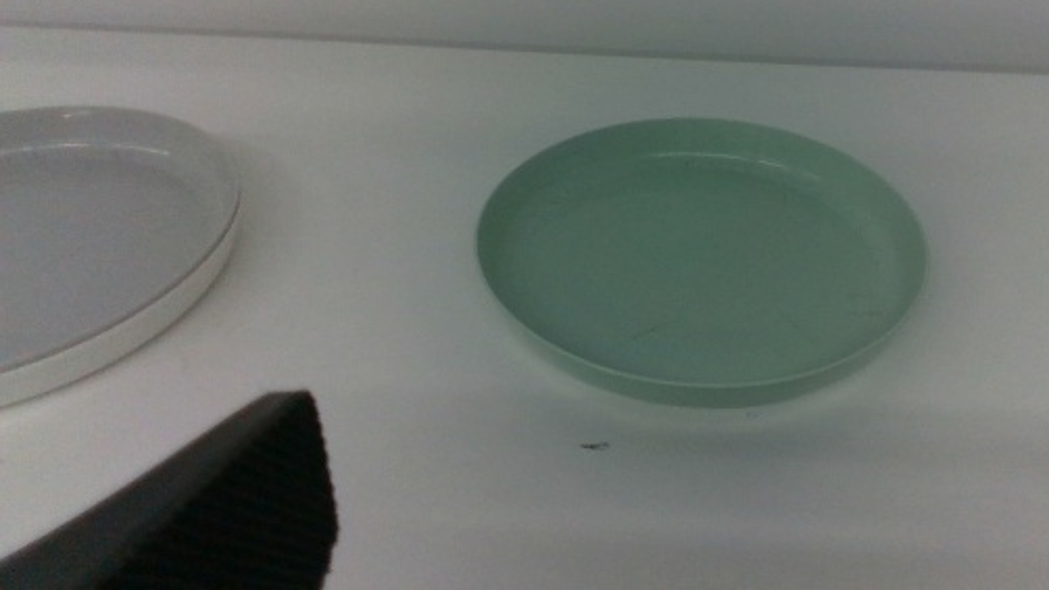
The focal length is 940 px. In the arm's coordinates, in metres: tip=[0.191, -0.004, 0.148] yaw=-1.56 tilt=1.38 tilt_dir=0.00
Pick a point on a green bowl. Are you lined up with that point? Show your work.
Green bowl: pixel (699, 257)
Spot straight below the gripper: below the picture
Offset right in the picture ≈ 0.015 m
Offset up in the picture ≈ 0.262 m
Picture right, in the arm's axes = (cos(yaw), sin(yaw)) = (cos(-1.56), sin(-1.56)) = (0.011, -1.000)
Picture up, in the arm's axes = (-sin(yaw), cos(yaw)) = (1.000, 0.011)
Move = offset right × picture right + offset up × picture up = 0.015 × (0.011, -1.000) + 0.262 × (1.000, 0.011) = (0.262, -0.012) m
Goal = tip + move = (0.191, -0.004) + (0.262, -0.012) = (0.453, -0.016) m
Length of the move = √(0.262² + (-0.012)²) = 0.262 m
Lined up (within 0.02 m)? 0.262 ≥ 0.02, so no
